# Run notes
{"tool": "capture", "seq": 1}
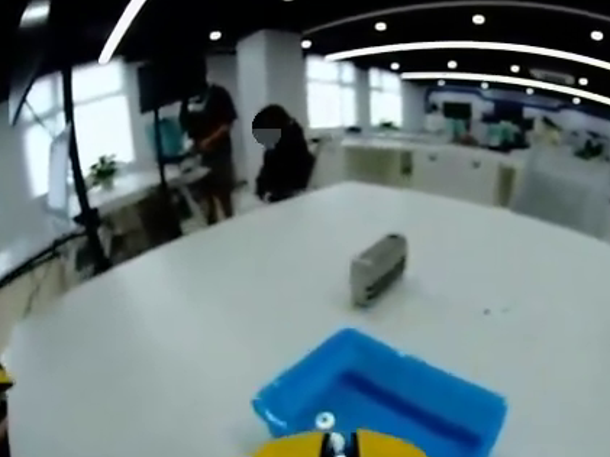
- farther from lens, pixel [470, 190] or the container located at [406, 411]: Pixel [470, 190]
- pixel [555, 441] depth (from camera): 15.4 cm
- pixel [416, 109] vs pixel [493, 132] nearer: Pixel [493, 132]
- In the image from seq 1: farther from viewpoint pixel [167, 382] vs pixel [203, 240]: Pixel [203, 240]
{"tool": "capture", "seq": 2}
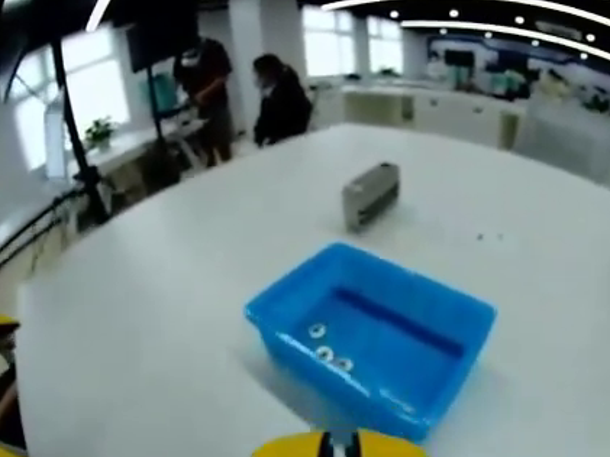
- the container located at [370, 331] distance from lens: 26.3 cm
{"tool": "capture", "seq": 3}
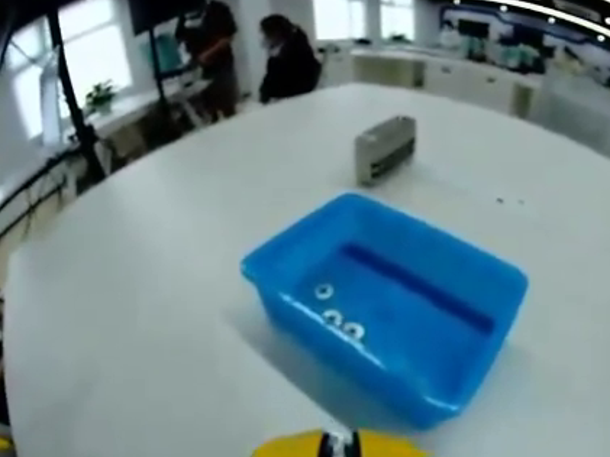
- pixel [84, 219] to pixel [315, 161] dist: 41.9 cm
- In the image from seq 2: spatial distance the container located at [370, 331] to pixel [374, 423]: 9.6 cm
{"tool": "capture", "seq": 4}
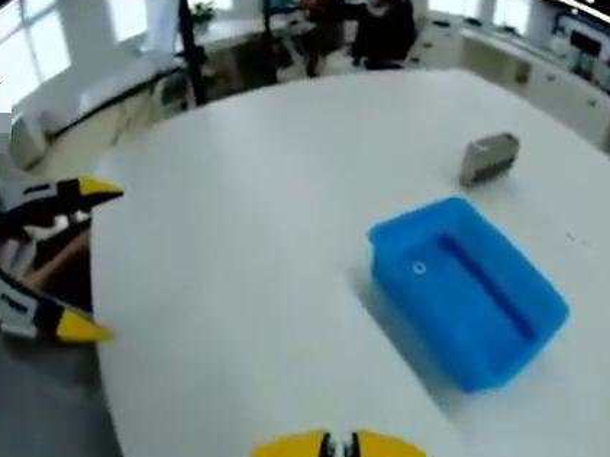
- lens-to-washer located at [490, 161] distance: 36.5 cm
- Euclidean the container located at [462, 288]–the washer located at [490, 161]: 20.7 cm
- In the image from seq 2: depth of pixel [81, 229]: 162.3 cm
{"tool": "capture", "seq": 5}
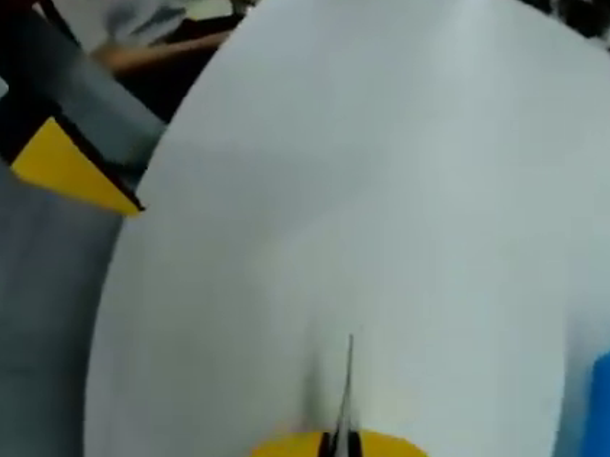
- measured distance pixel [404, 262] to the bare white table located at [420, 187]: 4.5 cm
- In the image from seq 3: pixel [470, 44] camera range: 366.5 cm
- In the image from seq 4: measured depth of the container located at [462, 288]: 27.3 cm
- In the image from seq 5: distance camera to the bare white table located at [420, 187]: 15.4 cm
